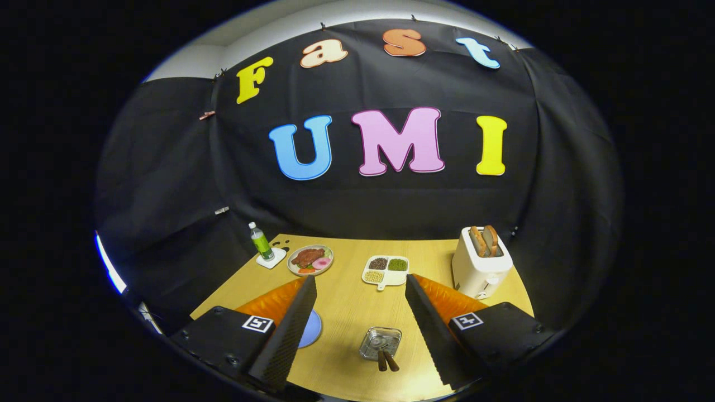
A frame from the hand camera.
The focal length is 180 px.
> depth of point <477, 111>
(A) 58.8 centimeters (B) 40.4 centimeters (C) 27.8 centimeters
A
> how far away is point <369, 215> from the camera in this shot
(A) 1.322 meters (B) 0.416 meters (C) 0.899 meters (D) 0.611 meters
C
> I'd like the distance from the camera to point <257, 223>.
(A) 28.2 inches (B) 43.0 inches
B
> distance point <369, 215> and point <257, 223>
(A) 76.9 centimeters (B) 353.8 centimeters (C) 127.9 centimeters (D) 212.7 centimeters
A
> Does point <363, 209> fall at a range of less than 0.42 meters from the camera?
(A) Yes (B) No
B
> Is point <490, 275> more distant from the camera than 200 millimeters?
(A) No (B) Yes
B
